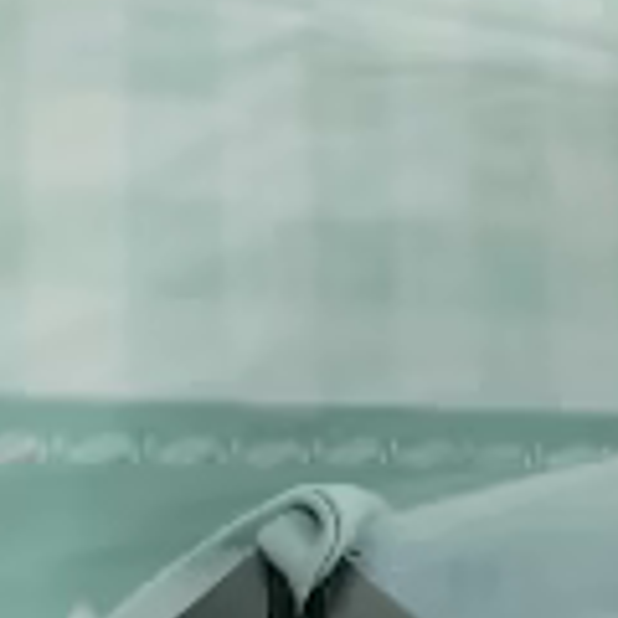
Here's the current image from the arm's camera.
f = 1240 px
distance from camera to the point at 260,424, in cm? approx. 48.1 cm
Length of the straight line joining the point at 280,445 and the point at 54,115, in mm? approx. 154 mm
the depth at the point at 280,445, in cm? approx. 48.2 cm
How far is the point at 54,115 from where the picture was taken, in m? approx. 0.481 m
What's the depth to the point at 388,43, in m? approx. 0.549 m
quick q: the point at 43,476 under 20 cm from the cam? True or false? false
